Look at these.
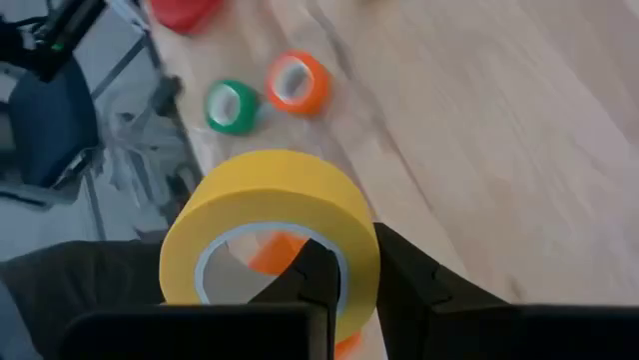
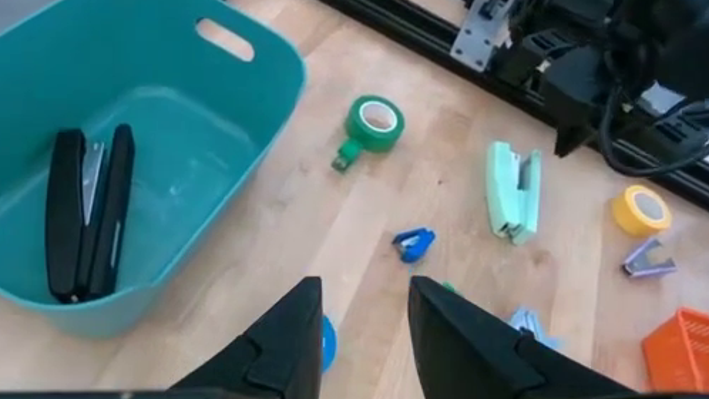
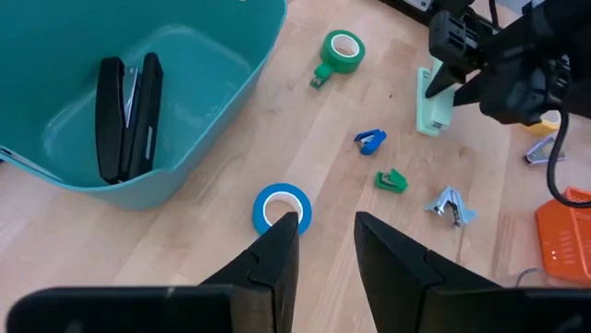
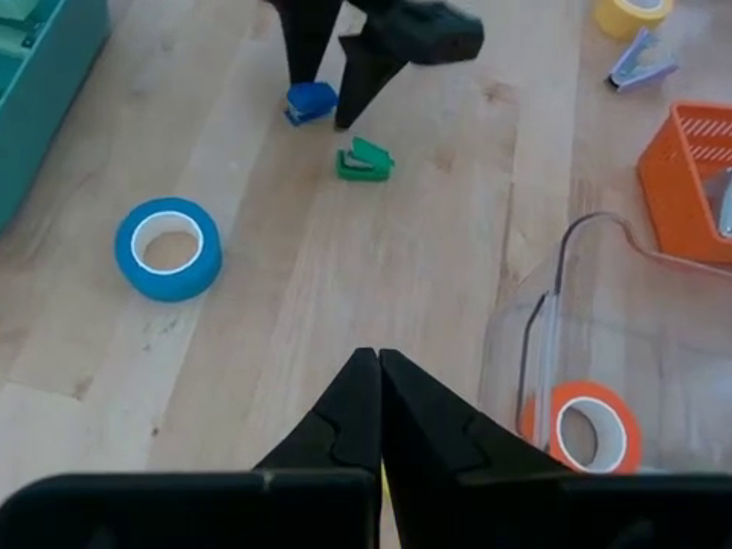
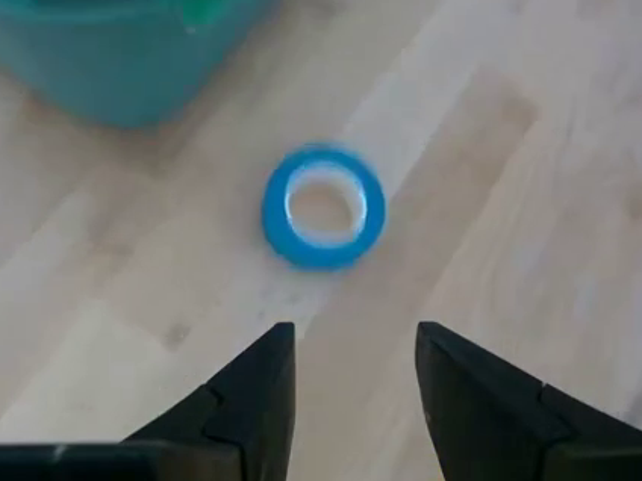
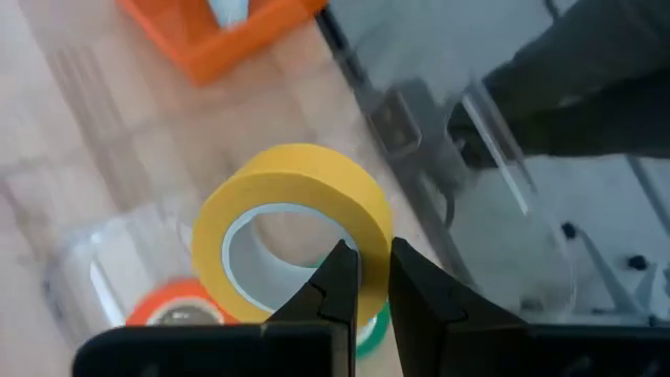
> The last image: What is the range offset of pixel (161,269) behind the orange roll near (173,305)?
0.027 m.
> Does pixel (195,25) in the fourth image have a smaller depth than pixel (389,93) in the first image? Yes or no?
No.
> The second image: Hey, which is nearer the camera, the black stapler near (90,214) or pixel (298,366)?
Pixel (298,366).
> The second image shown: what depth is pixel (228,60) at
0.427 m.
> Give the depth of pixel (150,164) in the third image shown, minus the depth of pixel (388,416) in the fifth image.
0.056 m.
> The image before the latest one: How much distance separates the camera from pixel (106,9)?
0.153 m.
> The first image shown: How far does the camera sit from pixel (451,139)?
0.277 m.
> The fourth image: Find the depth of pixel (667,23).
0.489 m.
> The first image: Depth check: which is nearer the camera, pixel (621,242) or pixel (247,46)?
Pixel (621,242).
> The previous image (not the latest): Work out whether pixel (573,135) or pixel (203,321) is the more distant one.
Pixel (573,135).
